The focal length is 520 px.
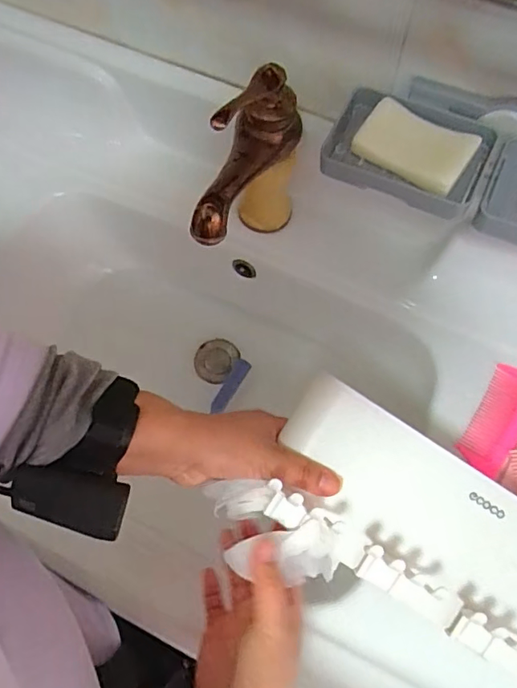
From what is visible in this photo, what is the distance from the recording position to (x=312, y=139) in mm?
551

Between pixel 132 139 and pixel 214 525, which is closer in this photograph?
pixel 214 525

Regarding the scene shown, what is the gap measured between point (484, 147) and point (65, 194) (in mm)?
458

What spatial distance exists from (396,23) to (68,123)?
1.321 ft

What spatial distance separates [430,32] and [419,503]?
0.36m

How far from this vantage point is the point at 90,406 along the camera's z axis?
322 mm

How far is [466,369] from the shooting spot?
1.739ft

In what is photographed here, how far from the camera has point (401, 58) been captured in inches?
16.61

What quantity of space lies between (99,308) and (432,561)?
50.5 cm

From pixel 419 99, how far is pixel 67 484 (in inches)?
15.97

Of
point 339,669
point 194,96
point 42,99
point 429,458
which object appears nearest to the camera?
point 429,458

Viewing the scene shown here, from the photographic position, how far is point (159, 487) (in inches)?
16.61

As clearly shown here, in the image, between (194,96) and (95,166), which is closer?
(194,96)

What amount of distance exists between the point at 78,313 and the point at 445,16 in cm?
52.9

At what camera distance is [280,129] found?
0.45 meters

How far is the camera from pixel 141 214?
615 millimetres

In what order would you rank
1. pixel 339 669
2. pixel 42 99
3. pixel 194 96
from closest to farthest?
pixel 339 669, pixel 194 96, pixel 42 99

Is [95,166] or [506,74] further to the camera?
[95,166]

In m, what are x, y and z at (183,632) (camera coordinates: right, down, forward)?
(-0.061, 0.233, 0.416)

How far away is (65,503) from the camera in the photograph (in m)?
0.32

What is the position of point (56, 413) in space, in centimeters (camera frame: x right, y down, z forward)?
(-12.1, 4.2, 31.0)

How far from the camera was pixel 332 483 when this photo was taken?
378mm

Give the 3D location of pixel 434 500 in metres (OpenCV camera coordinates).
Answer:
(0.133, 0.118, 0.388)
